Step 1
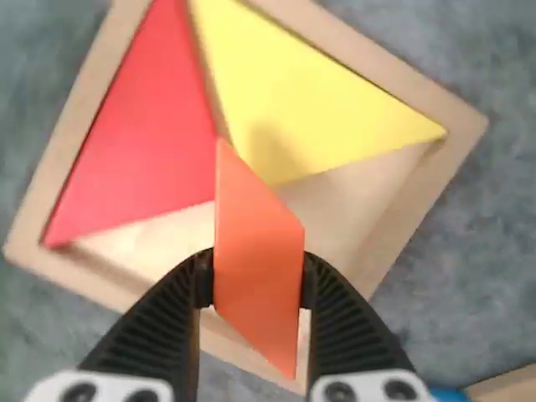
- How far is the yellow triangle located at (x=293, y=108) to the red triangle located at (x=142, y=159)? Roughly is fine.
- 51 mm
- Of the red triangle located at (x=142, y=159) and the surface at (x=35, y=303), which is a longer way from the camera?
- the surface at (x=35, y=303)
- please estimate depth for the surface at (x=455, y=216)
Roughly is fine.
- 140 mm
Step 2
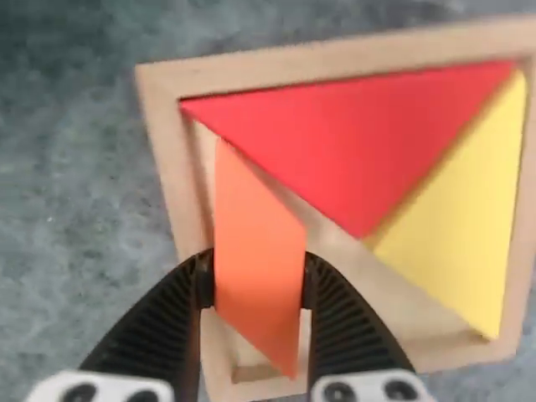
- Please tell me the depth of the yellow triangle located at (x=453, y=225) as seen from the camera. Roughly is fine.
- 123 mm
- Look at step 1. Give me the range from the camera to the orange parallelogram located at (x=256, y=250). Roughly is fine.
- 108 mm
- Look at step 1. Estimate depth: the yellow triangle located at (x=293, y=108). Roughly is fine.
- 120 mm
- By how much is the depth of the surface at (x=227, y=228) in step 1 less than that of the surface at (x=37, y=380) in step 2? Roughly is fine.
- 28 mm
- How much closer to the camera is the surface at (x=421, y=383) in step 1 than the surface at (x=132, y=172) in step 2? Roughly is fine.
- 40 mm
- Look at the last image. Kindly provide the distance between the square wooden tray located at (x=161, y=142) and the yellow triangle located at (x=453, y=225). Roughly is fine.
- 94 mm
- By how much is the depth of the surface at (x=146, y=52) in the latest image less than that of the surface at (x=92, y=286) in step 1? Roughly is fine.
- 30 mm
